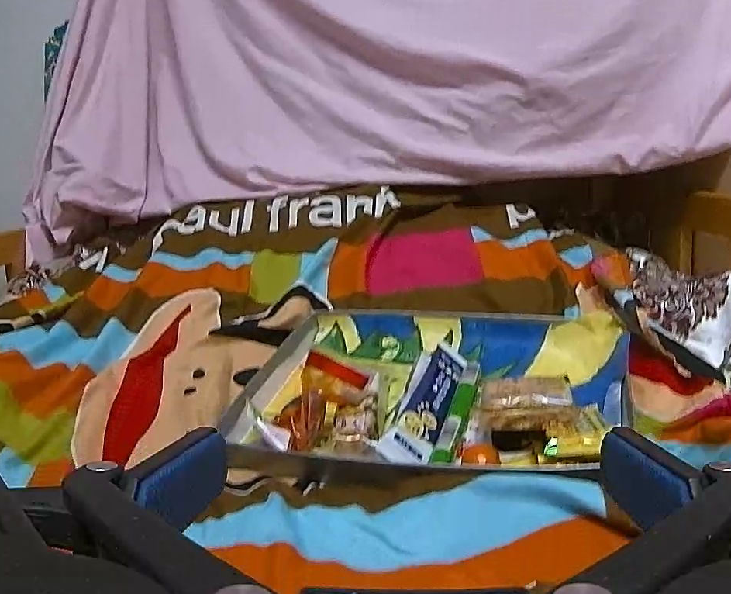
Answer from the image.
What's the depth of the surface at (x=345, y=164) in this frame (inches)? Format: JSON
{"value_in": 34.2}
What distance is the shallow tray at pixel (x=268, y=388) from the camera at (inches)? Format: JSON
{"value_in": 22.8}
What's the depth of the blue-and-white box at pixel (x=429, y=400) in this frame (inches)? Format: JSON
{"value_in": 19.3}
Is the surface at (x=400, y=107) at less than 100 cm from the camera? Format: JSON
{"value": true}
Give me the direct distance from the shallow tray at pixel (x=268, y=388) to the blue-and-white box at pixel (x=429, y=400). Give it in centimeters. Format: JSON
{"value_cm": 17.7}
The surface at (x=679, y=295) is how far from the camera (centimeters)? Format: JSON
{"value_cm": 58.7}
